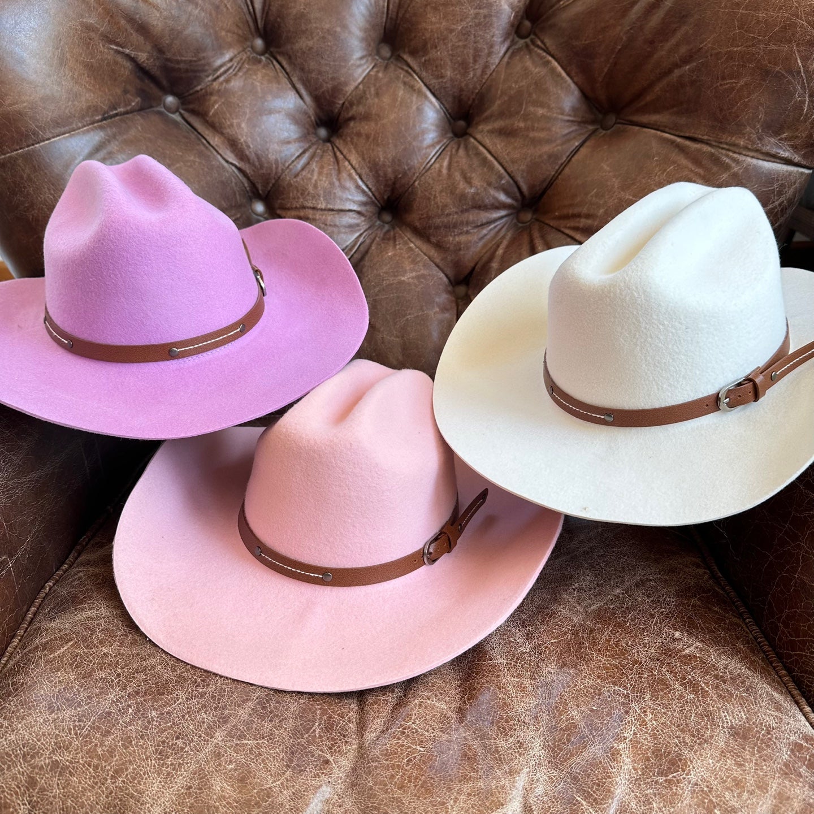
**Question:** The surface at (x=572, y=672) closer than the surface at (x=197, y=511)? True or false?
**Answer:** true

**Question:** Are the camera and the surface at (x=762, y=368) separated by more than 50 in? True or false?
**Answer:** false

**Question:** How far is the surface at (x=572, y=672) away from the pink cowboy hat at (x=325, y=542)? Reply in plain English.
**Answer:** The 3D distance between the surface at (x=572, y=672) and the pink cowboy hat at (x=325, y=542) comes to 8.2 in.

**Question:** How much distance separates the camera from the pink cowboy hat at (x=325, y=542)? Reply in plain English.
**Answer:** Measured from the camera, the pink cowboy hat at (x=325, y=542) is 29.7 in away.

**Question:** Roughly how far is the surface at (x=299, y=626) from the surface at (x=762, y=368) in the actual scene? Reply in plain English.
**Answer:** The surface at (x=299, y=626) and the surface at (x=762, y=368) are 15.4 in apart.

